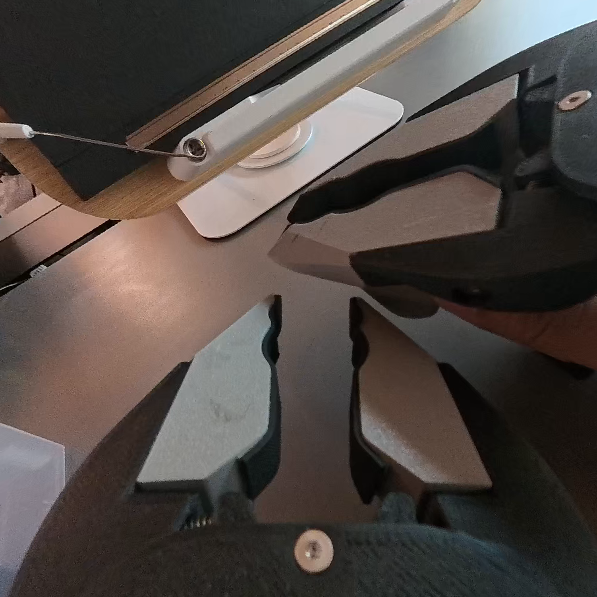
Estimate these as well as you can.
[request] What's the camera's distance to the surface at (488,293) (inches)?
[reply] 2.9 inches
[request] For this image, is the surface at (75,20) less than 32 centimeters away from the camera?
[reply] yes
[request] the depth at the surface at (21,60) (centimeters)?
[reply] 16.1 centimeters
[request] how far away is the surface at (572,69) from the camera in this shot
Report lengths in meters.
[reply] 0.083 meters
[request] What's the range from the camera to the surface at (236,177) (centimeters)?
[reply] 33.0 centimeters
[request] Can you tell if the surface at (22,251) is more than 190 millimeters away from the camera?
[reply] yes
